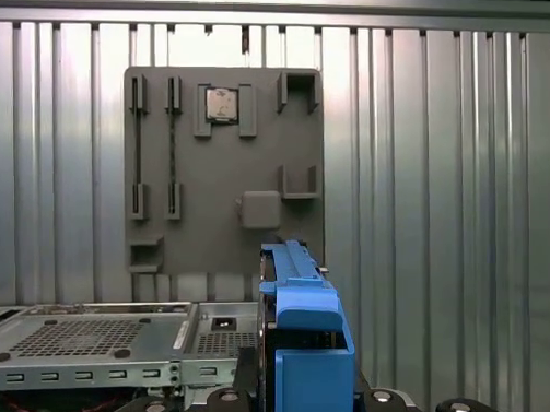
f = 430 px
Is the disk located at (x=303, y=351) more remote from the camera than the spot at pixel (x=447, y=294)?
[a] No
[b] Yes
[a] No
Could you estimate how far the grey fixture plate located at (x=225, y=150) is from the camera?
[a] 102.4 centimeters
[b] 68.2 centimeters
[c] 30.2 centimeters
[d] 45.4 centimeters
[d] 45.4 centimeters
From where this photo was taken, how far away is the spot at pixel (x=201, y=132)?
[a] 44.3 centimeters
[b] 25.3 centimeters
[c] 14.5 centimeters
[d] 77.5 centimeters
[a] 44.3 centimeters
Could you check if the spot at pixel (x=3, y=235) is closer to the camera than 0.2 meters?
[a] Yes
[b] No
[b] No
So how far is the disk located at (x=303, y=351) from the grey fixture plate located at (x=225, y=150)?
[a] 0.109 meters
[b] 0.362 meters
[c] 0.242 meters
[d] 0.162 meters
[b] 0.362 meters
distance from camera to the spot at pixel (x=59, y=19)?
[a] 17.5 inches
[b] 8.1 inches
[a] 17.5 inches
